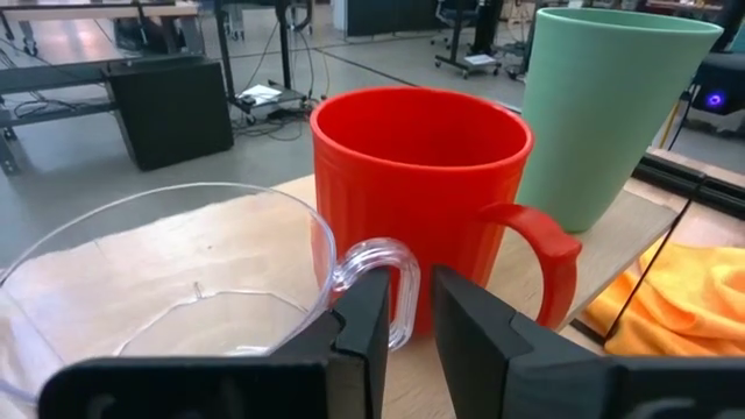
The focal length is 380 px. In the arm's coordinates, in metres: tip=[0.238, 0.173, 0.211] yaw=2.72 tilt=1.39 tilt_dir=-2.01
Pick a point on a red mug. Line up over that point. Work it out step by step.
Red mug: at (419, 198)
Where the gripper would land: (391, 404)
Error right in the picture ~ 0.003 m
Error up in the picture ~ 0.023 m
Picture right, in the arm's axes = (cos(yaw), sin(yaw)) = (cos(2.72), sin(2.72)) = (-0.912, 0.409)
Picture up, in the arm's axes = (-sin(yaw), cos(yaw)) = (-0.409, -0.912)
Move = error right * picture right + error up * picture up = 0.003 * (-0.912, 0.409) + 0.023 * (-0.409, -0.912) = (-0.012, -0.020) m
New position = tip + move = (0.238, 0.173) + (-0.012, -0.020) = (0.226, 0.153) m
Distance to move = sqrt((-0.012)**2 + (-0.020)**2) = 0.023 m
Lined up before the move (within 0.02 m)? 0.023 >= 0.02, so no
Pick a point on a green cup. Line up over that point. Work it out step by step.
Green cup: at (605, 106)
Where the gripper would land: (391, 404)
Error right in the picture ~ 0.107 m
Error up in the picture ~ 0.111 m
Picture right, in the arm's axes = (cos(yaw), sin(yaw)) = (cos(2.72), sin(2.72)) = (-0.912, 0.409)
Picture up, in the arm's axes = (-sin(yaw), cos(yaw)) = (-0.409, -0.912)
Move = error right * picture right + error up * picture up = 0.107 * (-0.912, 0.409) + 0.111 * (-0.409, -0.912) = (-0.143, -0.057) m
New position = tip + move = (0.238, 0.173) + (-0.143, -0.057) = (0.095, 0.116) m
Distance to move = sqrt((-0.143)**2 + (-0.057)**2) = 0.154 m
Lined up before the move (within 0.02 m)? 0.154 >= 0.02, so no
